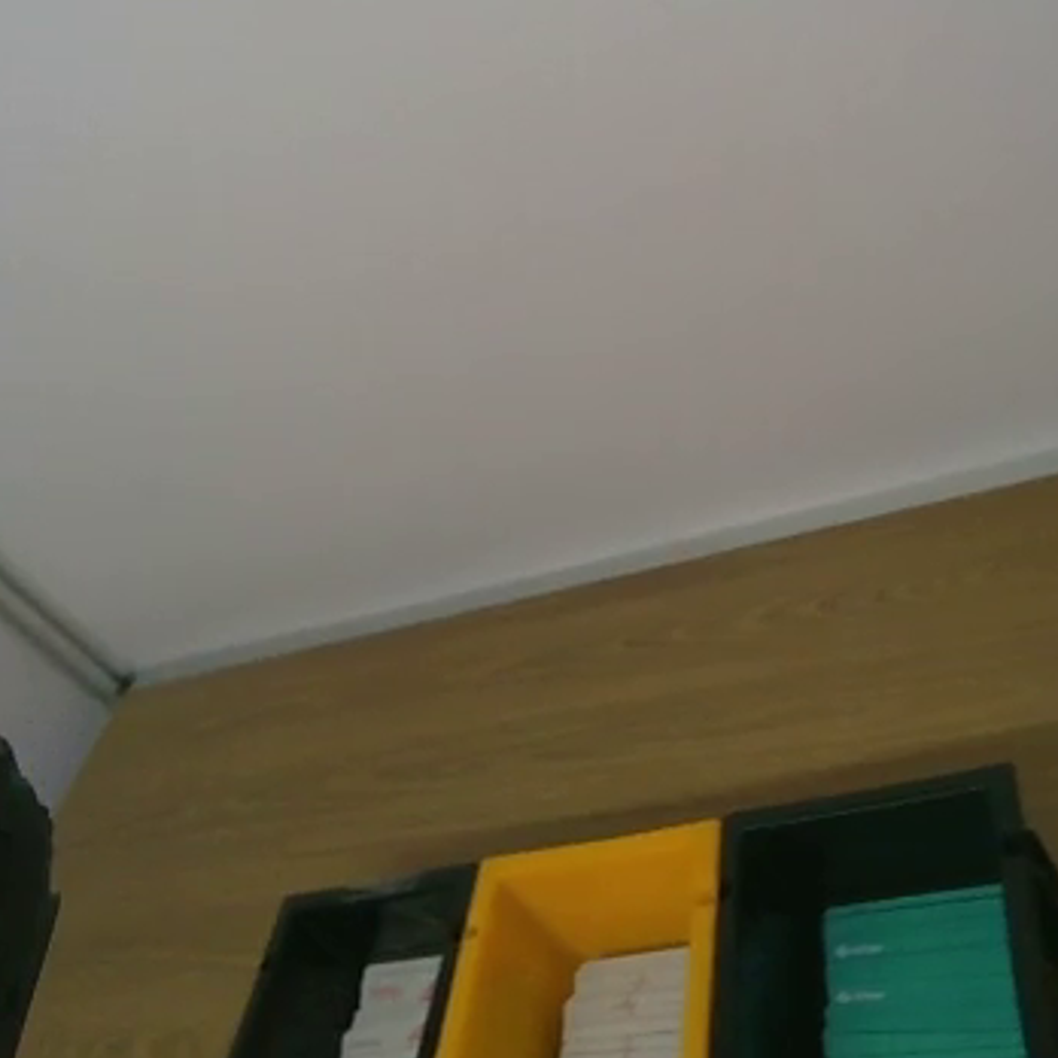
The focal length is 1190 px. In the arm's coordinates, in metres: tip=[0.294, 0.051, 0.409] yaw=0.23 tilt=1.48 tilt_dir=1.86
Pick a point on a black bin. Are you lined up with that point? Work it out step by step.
Black bin: pixel (943, 834)
Where the gripper would land, going straight down: below the picture
Offset right in the picture: about -0.036 m
Offset up in the picture: about 0.232 m
Picture right, in the arm's axes = (cos(yaw), sin(yaw)) = (cos(0.23), sin(0.23)) = (0.974, 0.228)
Picture up, in the arm's axes = (-sin(yaw), cos(yaw)) = (-0.228, 0.974)
Move = offset right * picture right + offset up * picture up = -0.036 * (0.974, 0.228) + 0.232 * (-0.228, 0.974) = (-0.088, 0.218) m
New position = tip + move = (0.294, 0.051) + (-0.088, 0.218) = (0.206, 0.269) m
Length of the move = sqrt((-0.088)^2 + 0.218^2) = 0.235 m
Lined up (within 0.02 m)? 0.235 >= 0.02, so no
